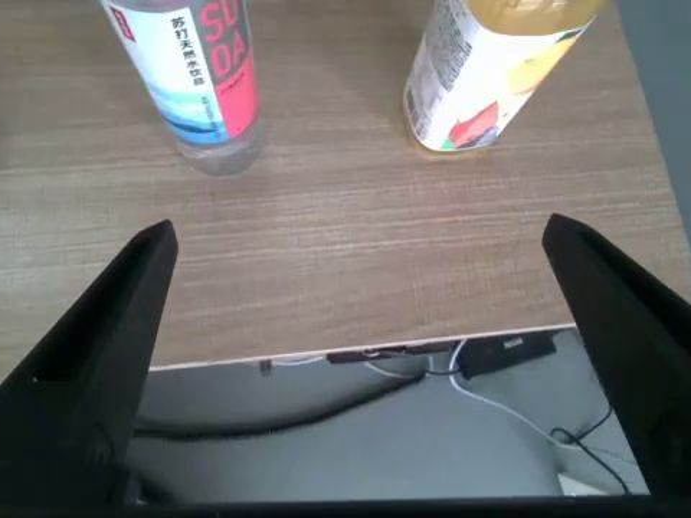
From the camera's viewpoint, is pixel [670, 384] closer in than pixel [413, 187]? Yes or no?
yes
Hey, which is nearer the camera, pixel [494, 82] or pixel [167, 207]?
pixel [494, 82]
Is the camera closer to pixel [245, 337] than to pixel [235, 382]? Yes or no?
yes
